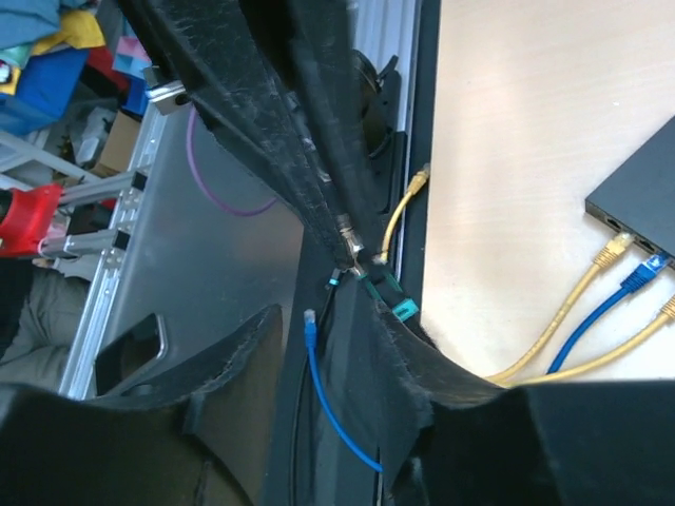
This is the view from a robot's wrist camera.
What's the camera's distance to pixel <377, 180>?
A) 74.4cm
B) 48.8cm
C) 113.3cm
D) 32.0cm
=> B
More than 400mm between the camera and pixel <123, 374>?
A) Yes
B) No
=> A
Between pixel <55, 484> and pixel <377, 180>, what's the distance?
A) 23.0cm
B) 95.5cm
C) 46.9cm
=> C
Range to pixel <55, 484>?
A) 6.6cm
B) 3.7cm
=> B
